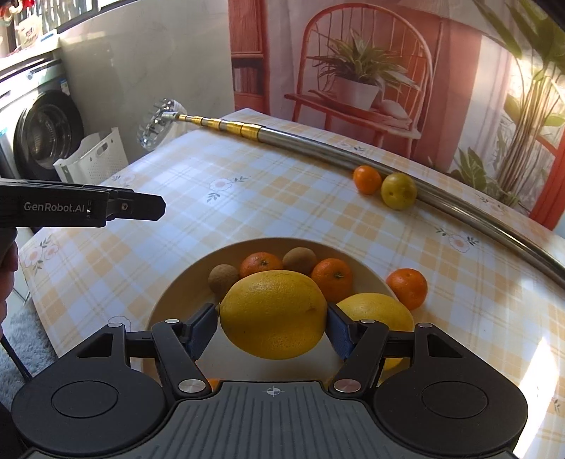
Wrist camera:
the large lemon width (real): 5.2 cm.
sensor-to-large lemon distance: 11.7 cm.
